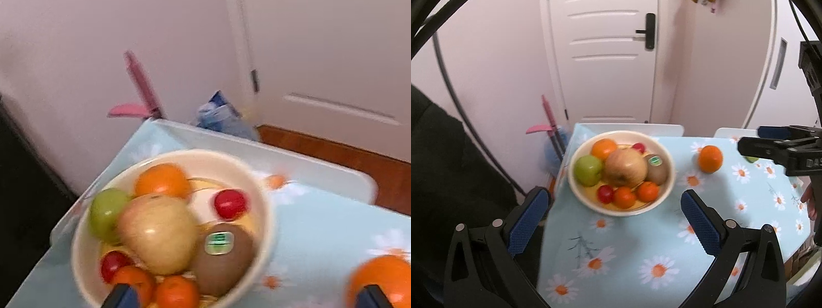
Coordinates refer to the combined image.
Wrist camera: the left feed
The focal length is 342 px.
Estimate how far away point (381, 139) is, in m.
1.30
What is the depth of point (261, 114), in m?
1.54
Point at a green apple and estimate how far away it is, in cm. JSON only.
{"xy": [109, 209], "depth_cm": 30.6}
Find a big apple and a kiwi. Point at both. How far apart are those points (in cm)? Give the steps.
Big apple: at (157, 232), depth ~ 25.8 cm
Kiwi: at (224, 258), depth ~ 26.8 cm
Gap in the image plane ~ 5.6 cm
Depth gap = 26.8 - 25.8 = 1.0 cm
Distance = sqrt(gap in the image plane**2 + depth gap**2) = sqrt(5.6**2 + 1.0**2) = 5.7 cm
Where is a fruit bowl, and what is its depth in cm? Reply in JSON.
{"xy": [266, 235], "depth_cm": 28.4}
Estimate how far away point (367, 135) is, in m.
1.32
